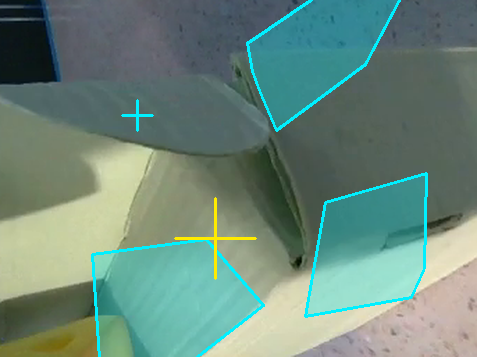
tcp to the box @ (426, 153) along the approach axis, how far around 2.8 cm
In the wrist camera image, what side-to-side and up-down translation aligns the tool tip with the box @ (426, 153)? 2.0 cm to the right / 2.3 cm up
